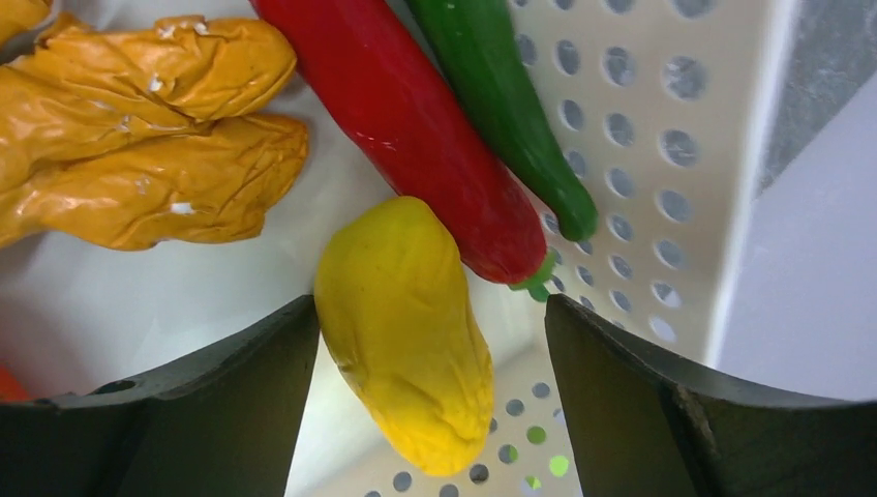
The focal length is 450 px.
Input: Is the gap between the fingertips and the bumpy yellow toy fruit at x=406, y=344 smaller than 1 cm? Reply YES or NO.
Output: NO
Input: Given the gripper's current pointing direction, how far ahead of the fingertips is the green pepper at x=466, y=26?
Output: about 0.03 m
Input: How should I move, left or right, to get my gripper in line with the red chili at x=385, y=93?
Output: left
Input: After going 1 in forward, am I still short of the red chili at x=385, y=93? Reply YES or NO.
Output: NO
